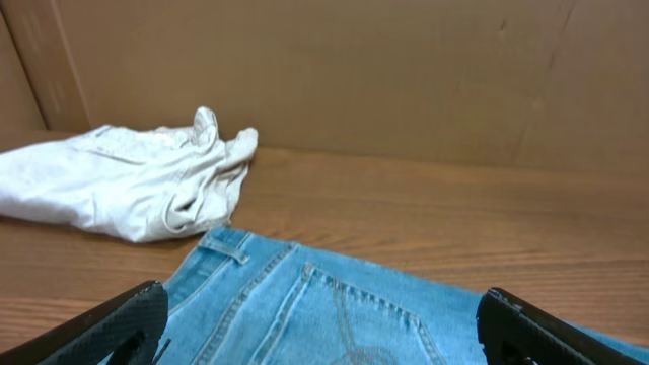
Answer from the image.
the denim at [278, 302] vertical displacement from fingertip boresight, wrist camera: 13.8cm down.
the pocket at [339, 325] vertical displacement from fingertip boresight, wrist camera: 15.2cm down.
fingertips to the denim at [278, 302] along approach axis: 13.2cm.
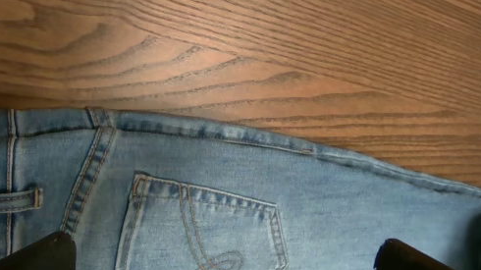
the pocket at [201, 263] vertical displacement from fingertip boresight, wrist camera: 12.5cm down.
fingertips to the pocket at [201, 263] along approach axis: 10.9cm.
